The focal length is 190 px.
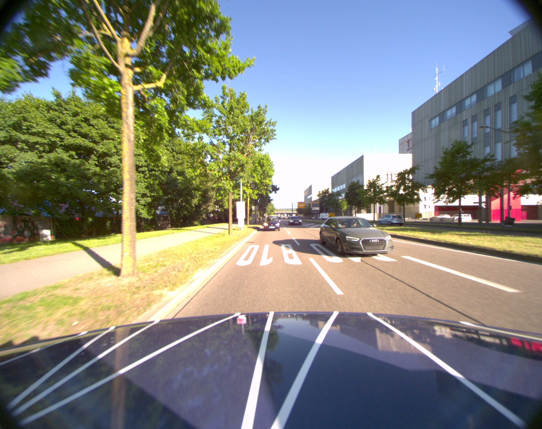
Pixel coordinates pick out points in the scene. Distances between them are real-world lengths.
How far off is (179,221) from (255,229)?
1763cm

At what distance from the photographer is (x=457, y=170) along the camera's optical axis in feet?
70.7

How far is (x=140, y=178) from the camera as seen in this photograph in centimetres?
1573

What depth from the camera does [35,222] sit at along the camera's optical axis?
521 inches

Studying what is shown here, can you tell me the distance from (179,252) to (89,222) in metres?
11.9

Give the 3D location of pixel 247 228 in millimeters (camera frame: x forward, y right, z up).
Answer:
(20938, -2714, -1330)

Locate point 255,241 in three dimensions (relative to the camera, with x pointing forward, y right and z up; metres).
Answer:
(12.44, -1.07, -1.61)

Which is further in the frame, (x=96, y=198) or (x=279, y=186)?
(x=279, y=186)

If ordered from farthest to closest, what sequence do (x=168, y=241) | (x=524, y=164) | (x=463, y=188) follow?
(x=463, y=188), (x=524, y=164), (x=168, y=241)

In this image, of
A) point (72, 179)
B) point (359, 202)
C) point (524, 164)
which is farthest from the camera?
point (359, 202)

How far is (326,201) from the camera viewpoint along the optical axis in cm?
7926

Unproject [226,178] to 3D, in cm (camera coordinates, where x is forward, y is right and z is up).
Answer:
(1554, -369, 307)

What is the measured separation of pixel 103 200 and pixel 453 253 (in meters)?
21.1

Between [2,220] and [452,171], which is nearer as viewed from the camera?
[2,220]

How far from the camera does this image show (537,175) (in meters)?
17.0

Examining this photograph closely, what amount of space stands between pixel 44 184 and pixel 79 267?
948 centimetres

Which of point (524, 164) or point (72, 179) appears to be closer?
point (72, 179)

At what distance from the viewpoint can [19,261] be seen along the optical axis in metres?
6.23

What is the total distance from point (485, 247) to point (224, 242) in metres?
11.6

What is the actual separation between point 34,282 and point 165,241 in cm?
660

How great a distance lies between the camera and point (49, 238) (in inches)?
514

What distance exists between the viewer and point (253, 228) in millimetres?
20817

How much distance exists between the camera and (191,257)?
7.19 m
